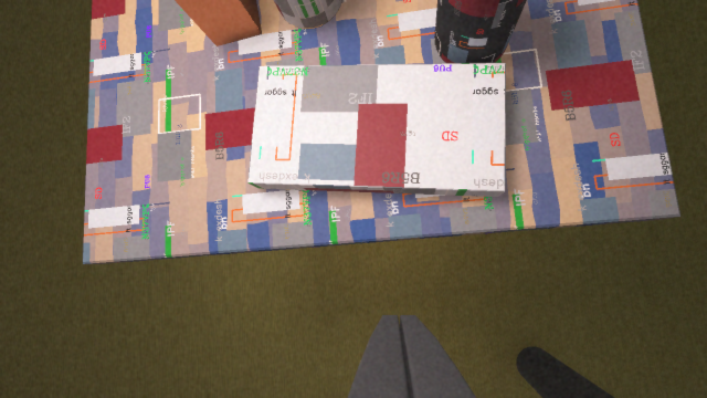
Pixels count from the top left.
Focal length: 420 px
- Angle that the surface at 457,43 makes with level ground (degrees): 90 deg
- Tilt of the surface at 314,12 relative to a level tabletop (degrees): 90 deg
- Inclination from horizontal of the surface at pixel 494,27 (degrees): 90 deg
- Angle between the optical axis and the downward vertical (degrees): 12 deg
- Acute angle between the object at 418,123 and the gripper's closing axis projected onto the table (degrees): 3 deg
